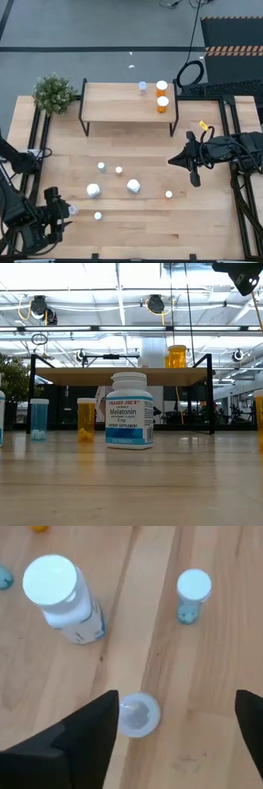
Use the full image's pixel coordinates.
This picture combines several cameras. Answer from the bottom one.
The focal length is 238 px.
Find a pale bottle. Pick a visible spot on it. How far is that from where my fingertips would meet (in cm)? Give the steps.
Where the fingertips would meet: at (176, 701), depth ≈ 11.0 cm
Pale bottle: at (139, 714), depth ≈ 17.0 cm
Ahead = object depth - fingertip depth = 17.0 - 11.0 = 6.0 cm
Right of the fingertips ≈ -2.1 cm
Down from the fingertips ≈ 2.0 cm
Distance = √(ahead² + right² + down²) = √(6.0² + (-2.1)² + 2.0²) = 6.7 cm
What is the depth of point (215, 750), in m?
0.216
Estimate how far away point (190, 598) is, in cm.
18.0
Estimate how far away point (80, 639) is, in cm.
22.0
